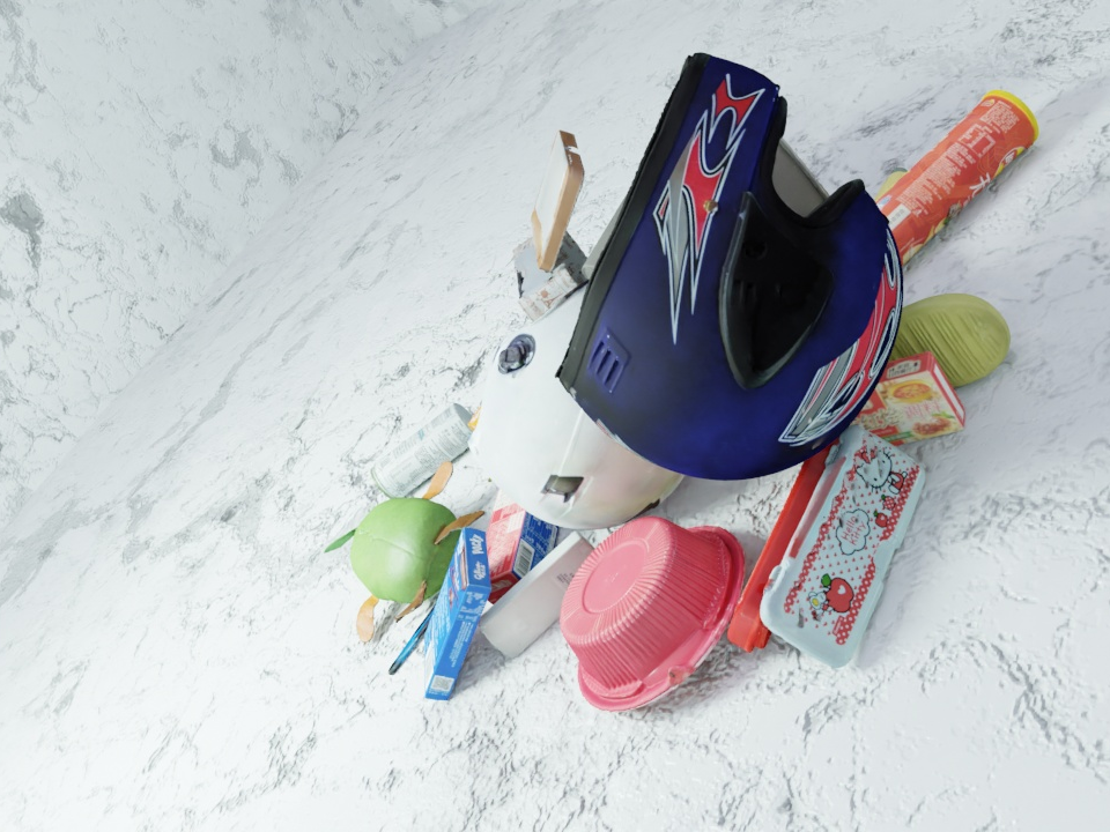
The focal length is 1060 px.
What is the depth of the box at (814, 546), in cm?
85.5
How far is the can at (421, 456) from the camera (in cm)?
138.8
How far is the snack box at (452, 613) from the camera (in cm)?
104.6
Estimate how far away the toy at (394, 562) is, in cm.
121.5
